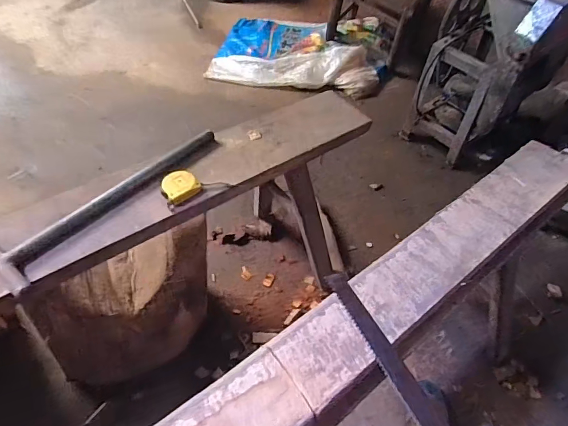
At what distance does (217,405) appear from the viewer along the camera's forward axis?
1.532 feet

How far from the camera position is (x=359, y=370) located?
0.492 m

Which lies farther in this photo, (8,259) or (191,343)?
(191,343)

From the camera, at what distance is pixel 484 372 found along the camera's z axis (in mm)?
950

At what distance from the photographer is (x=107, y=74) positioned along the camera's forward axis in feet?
6.313

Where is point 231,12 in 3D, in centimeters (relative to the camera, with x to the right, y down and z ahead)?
(-28.1, -108.2, 220.2)

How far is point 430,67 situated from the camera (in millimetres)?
1353

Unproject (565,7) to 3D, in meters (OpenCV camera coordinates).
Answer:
(0.736, -0.537, 0.992)

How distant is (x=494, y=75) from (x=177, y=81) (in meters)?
1.310

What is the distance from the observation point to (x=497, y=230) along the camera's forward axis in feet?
2.093

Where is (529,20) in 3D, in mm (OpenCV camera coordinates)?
(674, -529, 1052)

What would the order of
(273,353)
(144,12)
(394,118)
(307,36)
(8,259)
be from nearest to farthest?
1. (273,353)
2. (8,259)
3. (394,118)
4. (307,36)
5. (144,12)

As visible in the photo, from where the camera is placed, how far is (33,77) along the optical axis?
187.1 cm

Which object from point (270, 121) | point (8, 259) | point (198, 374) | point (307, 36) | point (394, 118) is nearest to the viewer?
point (8, 259)

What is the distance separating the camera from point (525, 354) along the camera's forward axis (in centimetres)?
96.2

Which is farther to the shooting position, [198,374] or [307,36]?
[307,36]

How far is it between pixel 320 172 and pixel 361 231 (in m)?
0.342

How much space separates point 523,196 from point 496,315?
30.9cm

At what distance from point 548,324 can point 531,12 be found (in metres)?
0.860

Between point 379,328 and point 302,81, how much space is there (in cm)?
142.2

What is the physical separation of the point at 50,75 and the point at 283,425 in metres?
1.981

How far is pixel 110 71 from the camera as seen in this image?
1.936 m

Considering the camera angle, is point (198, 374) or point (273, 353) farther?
point (198, 374)
